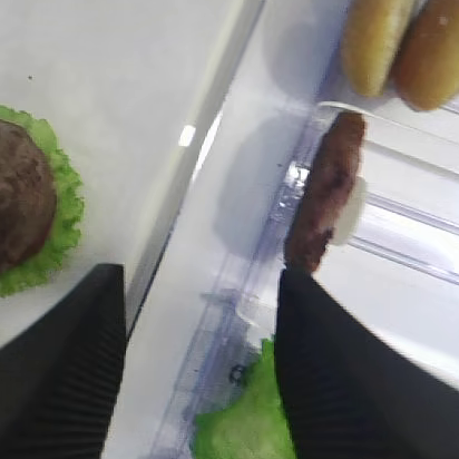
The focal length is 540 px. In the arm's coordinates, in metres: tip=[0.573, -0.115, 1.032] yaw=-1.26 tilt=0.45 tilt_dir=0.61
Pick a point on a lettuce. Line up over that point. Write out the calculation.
Lettuce: at (35, 272)
Going straight down, the gripper lands at: (251, 239)
Error right in the picture ≈ -0.127 m
Error up in the picture ≈ -0.020 m
Picture right, in the arm's axes = (cos(yaw), sin(yaw)) = (cos(-1.26), sin(-1.26)) = (0.306, -0.952)
Picture up, in the arm's axes = (-sin(yaw), cos(yaw)) = (0.952, 0.306)
Move = error right × picture right + error up × picture up = -0.127 × (0.306, -0.952) + (-0.020) × (0.952, 0.306) = (-0.058, 0.115) m
New position = tip + move = (0.573, -0.115) + (-0.058, 0.115) = (0.515, 0.000) m
Length of the move = √((-0.058)² + 0.115²) = 0.129 m
Lined up before moving (within 0.02 m)? 0.129 ≥ 0.02, so no
